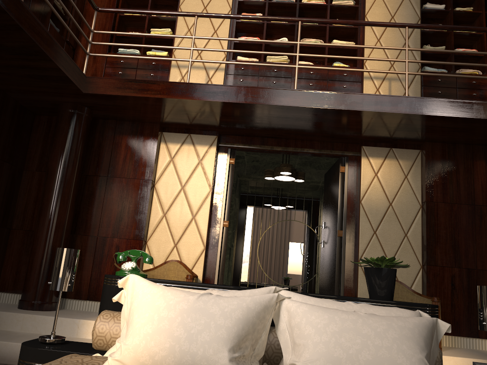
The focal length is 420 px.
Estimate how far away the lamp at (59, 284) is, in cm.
181.5
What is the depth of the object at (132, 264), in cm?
207.8
